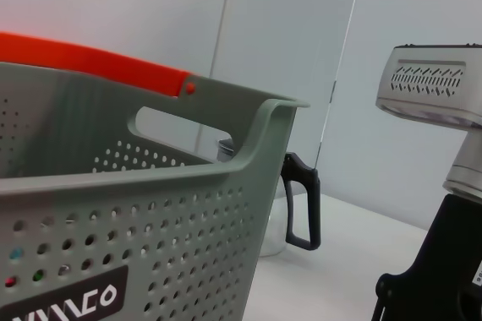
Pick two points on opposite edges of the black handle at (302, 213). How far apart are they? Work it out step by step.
Physical size ≈ 10.5 cm
Opposite edges: (298, 157), (305, 249)
Size in pixels = √((305 − 298)² + (249 − 157)²) = 92 px
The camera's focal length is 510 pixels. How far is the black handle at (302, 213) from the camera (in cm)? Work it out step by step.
Depth = focal length × physical size ÷ size in pixels = 510 × 10.5 ÷ 92 = 58.2 cm
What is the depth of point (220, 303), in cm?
30.4
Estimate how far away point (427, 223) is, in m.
0.878
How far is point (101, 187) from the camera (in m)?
0.194
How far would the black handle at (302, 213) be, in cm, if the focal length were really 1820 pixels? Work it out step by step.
Depth = focal length × physical size ÷ size in pixels = 1820 × 10.5 ÷ 92 = 207.7 cm
